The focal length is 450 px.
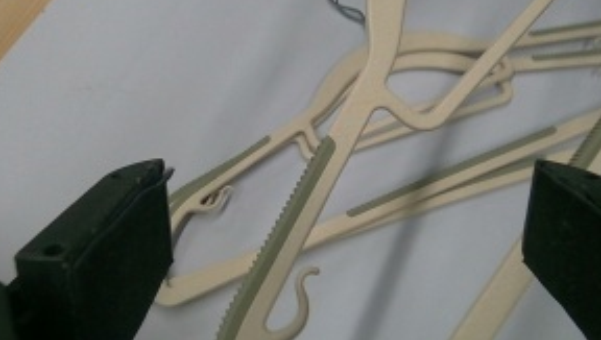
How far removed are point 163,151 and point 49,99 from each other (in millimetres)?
118

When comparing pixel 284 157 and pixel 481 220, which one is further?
pixel 284 157

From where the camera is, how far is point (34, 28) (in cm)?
39.9

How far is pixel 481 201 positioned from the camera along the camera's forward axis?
0.954 ft

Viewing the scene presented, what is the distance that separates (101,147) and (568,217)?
1.090 feet

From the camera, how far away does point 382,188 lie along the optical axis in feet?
0.99

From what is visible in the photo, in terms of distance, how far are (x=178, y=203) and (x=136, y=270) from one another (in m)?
0.24

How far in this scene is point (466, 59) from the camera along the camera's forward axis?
1.072ft

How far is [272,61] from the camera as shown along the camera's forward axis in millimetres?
352

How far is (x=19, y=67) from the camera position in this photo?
0.39 metres

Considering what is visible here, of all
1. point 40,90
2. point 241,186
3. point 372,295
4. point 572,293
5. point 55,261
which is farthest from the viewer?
point 40,90

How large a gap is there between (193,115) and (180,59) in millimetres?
55

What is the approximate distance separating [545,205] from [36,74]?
40.8cm

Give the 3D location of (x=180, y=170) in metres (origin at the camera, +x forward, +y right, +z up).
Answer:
(0.328, -0.087, 0.000)

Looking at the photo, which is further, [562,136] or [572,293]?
[562,136]

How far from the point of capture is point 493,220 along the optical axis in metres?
0.29

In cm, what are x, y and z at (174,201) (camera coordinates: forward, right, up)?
(31.6, -8.8, -2.2)

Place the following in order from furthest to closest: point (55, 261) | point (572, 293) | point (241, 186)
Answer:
point (241, 186) > point (572, 293) > point (55, 261)

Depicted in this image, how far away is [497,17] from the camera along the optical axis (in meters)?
0.34

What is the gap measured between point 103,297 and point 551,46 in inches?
13.60

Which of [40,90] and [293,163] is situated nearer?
[293,163]

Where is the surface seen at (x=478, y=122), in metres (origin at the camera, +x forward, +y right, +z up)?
(0.311, 0.123, 0.033)

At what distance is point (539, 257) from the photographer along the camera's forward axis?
0.304 ft
